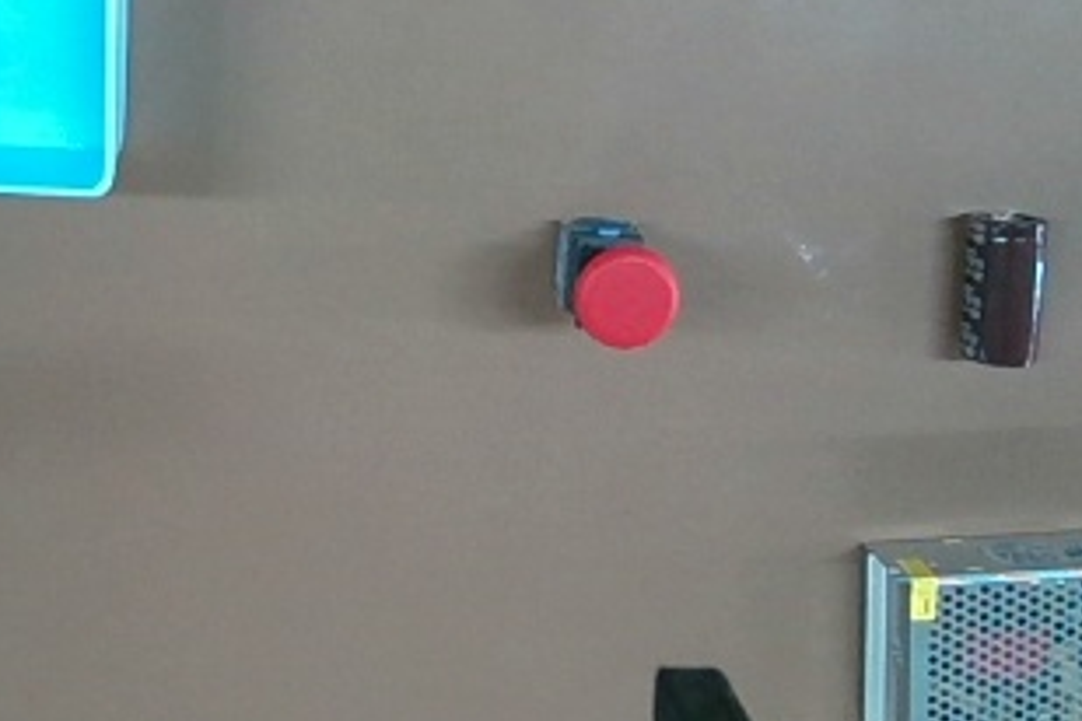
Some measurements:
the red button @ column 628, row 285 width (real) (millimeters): 39
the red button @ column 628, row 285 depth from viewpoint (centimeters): 49.8
